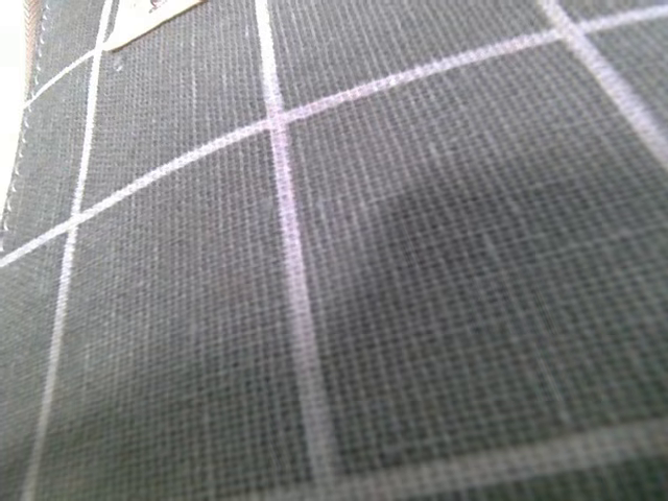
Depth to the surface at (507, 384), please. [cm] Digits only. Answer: 9.1
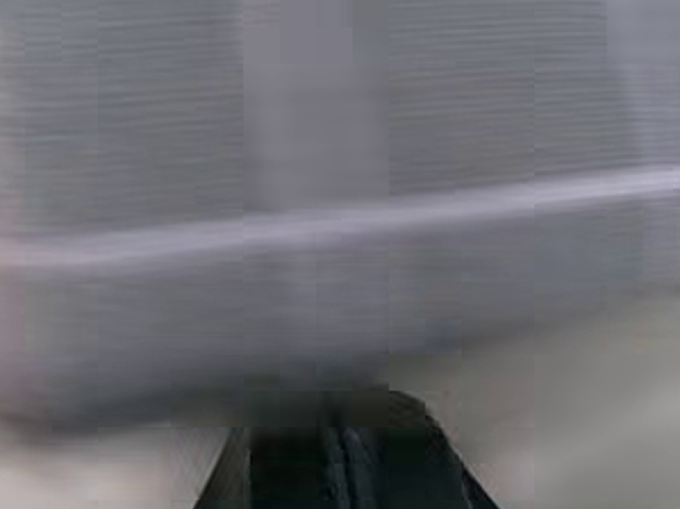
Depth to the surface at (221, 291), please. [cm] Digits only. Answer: 6.9
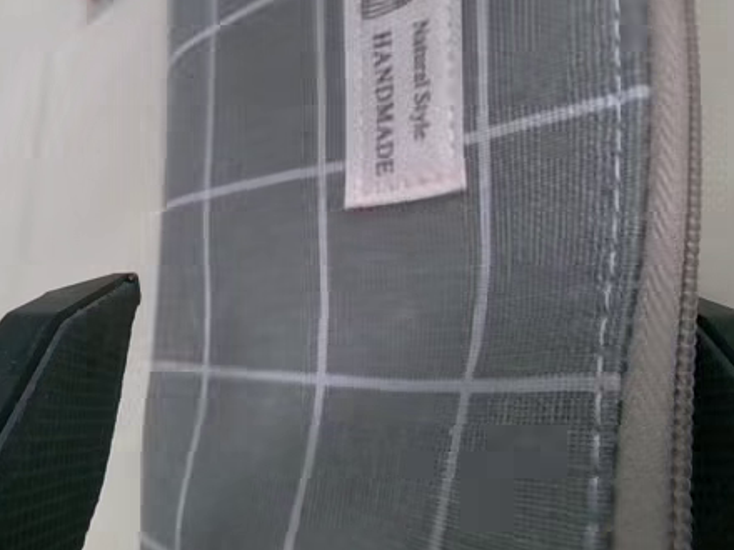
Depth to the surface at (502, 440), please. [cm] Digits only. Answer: 9.1
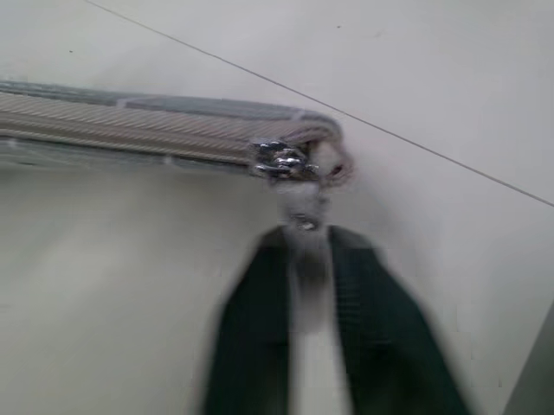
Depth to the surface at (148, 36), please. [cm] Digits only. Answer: 28.4
